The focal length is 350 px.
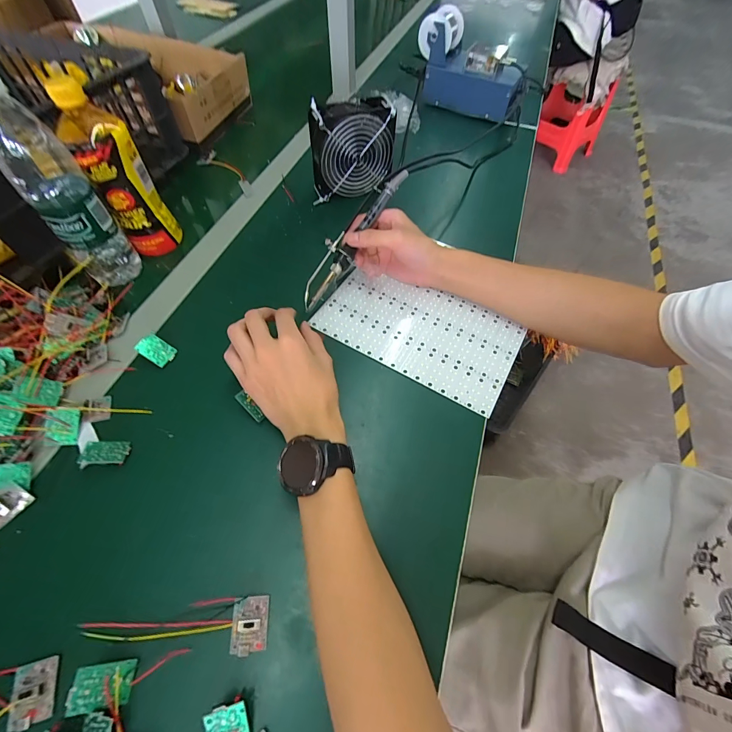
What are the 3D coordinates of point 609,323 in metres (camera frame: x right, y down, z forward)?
(0.275, -0.048, 0.389)

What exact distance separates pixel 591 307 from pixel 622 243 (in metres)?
1.853

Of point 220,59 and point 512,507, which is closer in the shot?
point 512,507

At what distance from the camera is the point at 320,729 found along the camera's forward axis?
24.7 centimetres

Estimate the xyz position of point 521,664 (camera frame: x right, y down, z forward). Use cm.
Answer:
(16.1, 30.9, 35.8)

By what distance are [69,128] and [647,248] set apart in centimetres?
229.1

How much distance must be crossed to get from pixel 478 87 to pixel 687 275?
1.711m

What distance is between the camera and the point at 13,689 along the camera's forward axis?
247 millimetres

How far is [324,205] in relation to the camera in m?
0.550

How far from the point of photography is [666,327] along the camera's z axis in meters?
0.351

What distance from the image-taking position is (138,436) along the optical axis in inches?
13.67

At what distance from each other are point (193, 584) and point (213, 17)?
150.7 cm

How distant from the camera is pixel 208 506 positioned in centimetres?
31.5

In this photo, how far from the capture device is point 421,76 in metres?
0.723

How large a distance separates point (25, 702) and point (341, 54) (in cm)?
98.0

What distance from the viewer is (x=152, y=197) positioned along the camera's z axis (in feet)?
1.487

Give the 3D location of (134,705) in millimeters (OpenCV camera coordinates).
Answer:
(-166, 243, 247)

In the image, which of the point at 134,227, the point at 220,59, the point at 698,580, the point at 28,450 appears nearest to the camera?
the point at 698,580

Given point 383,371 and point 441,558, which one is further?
point 383,371

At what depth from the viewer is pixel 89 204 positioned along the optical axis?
39.0 centimetres

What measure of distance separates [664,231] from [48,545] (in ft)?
8.544

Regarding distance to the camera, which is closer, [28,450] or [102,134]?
[28,450]

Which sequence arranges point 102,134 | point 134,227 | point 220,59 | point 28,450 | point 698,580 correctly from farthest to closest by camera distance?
point 220,59, point 134,227, point 102,134, point 28,450, point 698,580
